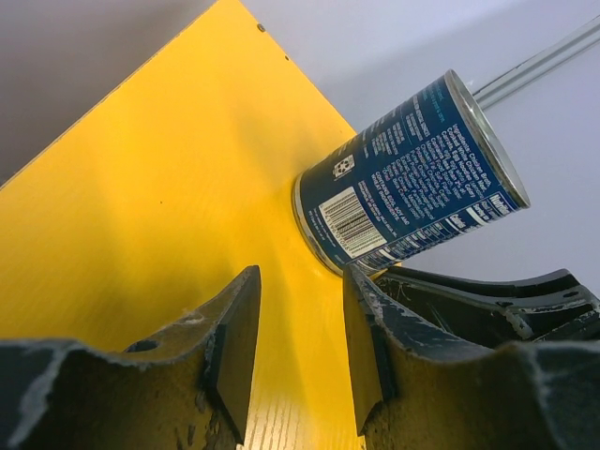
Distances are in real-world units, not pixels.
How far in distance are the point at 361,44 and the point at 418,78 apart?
0.151 meters

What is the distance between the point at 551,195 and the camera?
0.615m

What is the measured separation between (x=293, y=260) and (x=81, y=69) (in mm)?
284

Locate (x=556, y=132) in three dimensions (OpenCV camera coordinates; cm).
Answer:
(42.3, -15.5, 61.0)

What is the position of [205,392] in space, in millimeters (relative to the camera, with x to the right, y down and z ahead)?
(-19, 32, 69)

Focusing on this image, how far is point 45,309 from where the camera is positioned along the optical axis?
0.107m

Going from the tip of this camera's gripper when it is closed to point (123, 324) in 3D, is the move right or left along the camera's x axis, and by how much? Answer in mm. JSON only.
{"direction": "left", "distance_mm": 59}

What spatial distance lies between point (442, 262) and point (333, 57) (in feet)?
1.569

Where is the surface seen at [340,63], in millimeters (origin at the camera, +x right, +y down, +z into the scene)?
(43, -197, 445)

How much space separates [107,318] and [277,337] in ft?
0.255

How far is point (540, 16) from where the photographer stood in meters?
0.507

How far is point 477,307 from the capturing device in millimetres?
215

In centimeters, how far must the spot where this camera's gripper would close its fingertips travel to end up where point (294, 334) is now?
4.9

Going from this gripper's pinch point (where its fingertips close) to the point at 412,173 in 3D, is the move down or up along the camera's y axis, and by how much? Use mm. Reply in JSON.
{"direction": "up", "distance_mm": 44}

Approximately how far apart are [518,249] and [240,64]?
1.995 ft

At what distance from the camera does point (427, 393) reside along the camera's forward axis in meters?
0.050

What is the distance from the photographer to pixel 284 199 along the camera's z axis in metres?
0.226

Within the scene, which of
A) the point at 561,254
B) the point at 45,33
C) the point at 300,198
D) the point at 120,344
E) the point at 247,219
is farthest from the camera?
the point at 561,254

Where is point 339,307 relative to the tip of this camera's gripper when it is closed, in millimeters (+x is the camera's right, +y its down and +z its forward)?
(23, 31, 73)

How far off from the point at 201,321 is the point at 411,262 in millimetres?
730

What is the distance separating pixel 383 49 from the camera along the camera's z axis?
0.450 metres

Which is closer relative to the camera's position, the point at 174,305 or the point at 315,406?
the point at 174,305

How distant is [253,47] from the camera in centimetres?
28.1

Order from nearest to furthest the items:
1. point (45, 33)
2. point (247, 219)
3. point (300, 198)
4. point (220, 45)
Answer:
point (247, 219), point (300, 198), point (220, 45), point (45, 33)

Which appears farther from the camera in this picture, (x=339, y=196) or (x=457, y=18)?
(x=457, y=18)

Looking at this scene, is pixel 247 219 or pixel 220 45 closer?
pixel 247 219

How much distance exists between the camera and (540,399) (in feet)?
0.102
